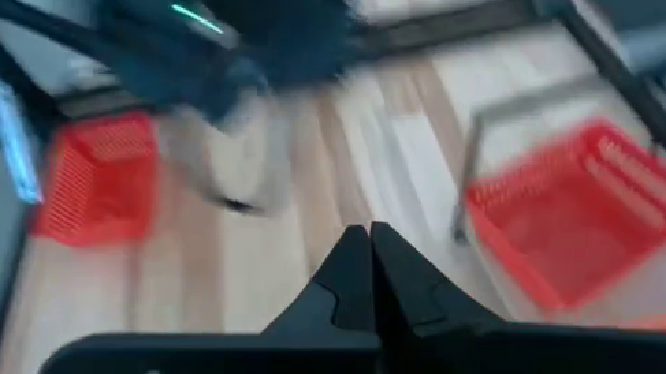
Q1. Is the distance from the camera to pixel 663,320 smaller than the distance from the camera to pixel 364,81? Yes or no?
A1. Yes.

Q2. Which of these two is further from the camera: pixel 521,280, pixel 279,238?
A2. That would be pixel 279,238.

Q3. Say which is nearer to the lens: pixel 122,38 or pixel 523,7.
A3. Going with pixel 122,38.

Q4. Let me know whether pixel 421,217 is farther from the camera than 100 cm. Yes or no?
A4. No.

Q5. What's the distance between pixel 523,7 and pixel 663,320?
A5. Looks like 44.0 cm.

